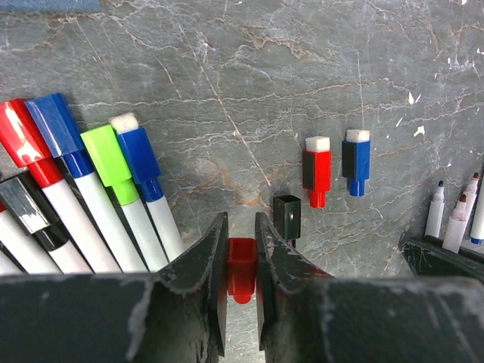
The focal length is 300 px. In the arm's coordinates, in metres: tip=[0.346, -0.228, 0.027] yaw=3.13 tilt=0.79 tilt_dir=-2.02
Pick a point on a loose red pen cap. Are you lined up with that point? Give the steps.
Loose red pen cap: pixel (242, 266)
Where the gripper would land if it went straight down: (231, 211)
Error right in the picture ~ -0.014 m, after correcting for the viewing angle (in raw pixels, the point is right of the landing spot)
Error up in the picture ~ -0.008 m
Picture right, in the arm's axes = (cos(yaw), sin(yaw)) = (cos(3.13), sin(3.13)) = (-1.000, 0.012)
Picture up, in the arm's axes = (-sin(yaw), cos(yaw)) = (-0.012, -1.000)
Move = error right * picture right + error up * picture up = -0.014 * (-1.000, 0.012) + (-0.008) * (-0.012, -1.000) = (0.014, 0.008) m
Goal = tip + move = (0.346, -0.228) + (0.014, 0.008) = (0.360, -0.220) m
Distance to move = sqrt(0.014**2 + 0.008**2) = 0.016 m
Lined up (within 0.02 m)? 0.016 < 0.02, so yes
